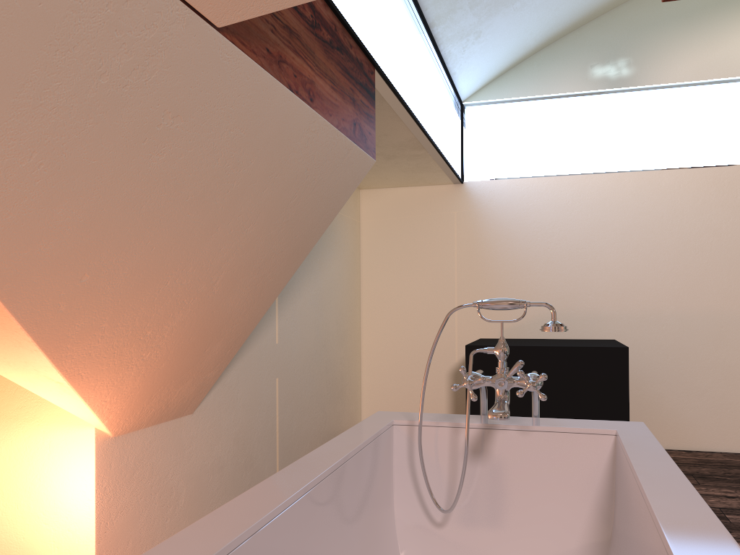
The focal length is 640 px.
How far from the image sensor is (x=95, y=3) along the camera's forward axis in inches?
40.8

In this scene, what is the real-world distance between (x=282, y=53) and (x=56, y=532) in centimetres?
171

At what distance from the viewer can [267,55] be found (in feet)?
5.04

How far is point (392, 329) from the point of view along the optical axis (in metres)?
4.92

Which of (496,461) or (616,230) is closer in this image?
(496,461)

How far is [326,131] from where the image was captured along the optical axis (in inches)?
77.4

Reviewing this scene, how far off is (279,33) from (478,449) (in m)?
1.25

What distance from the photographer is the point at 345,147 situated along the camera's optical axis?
2.14 m

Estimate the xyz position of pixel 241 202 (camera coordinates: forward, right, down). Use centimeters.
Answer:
(182, -37, -29)

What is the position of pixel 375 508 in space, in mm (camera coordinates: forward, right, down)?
(1694, 14, 543)

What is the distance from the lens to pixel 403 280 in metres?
4.90

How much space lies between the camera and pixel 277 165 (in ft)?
6.07

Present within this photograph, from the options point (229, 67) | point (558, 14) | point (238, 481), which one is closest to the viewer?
point (229, 67)

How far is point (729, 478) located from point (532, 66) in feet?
10.0

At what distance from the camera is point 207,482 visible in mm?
2788

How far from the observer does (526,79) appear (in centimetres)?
471

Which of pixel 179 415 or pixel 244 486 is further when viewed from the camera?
pixel 244 486

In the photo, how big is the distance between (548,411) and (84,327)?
8.64ft

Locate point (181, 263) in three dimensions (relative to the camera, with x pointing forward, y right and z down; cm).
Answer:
(178, -52, -11)

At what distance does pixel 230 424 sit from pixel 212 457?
197 mm

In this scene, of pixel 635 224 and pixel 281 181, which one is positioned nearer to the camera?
pixel 281 181

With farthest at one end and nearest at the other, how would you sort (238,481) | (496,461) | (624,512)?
(238,481)
(496,461)
(624,512)

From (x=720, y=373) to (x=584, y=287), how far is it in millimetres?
1045
